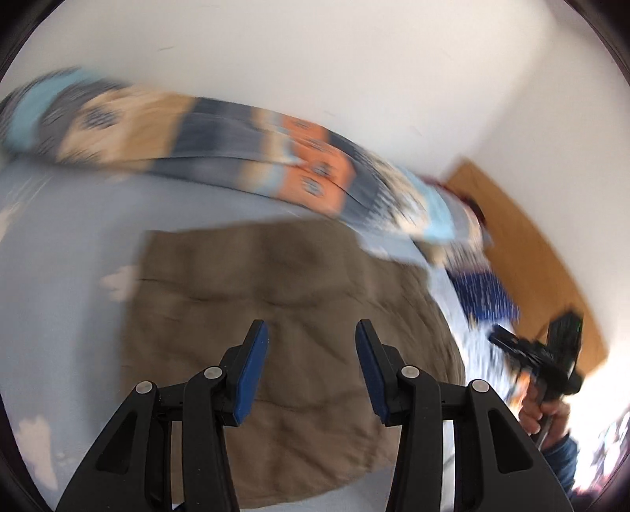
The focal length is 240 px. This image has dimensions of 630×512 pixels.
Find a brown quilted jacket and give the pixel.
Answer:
(284, 323)

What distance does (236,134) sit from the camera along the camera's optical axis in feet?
1.601

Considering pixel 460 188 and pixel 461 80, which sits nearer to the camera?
pixel 461 80

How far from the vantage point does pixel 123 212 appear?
0.351 meters

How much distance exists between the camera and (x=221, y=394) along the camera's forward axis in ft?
0.232

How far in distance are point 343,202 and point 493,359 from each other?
29.77 inches

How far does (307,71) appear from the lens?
693mm

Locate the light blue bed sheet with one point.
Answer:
(67,284)

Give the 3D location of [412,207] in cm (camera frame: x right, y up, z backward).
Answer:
(30.9, 17.1, -69.9)

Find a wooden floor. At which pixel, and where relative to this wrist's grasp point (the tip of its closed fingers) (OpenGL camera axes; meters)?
(512, 244), offset (0.944, 0.117, -0.730)

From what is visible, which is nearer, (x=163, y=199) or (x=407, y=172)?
(x=163, y=199)

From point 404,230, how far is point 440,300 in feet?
0.822

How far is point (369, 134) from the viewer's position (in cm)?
96.7

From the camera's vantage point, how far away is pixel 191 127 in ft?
1.397

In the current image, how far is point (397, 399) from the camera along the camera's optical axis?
0.069 m

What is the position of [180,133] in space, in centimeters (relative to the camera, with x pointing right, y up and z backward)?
(-28.7, 27.7, -40.7)

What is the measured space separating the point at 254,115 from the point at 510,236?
122.1 centimetres

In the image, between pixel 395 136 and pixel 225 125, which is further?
pixel 395 136

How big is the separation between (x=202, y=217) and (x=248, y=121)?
410 mm

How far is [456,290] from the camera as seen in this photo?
792 millimetres
